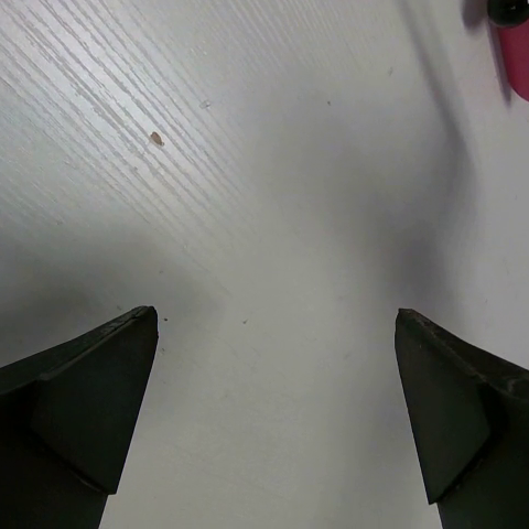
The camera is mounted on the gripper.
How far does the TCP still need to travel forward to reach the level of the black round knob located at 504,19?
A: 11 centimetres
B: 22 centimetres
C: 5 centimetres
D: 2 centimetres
B
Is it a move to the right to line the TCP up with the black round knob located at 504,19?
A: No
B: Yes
B
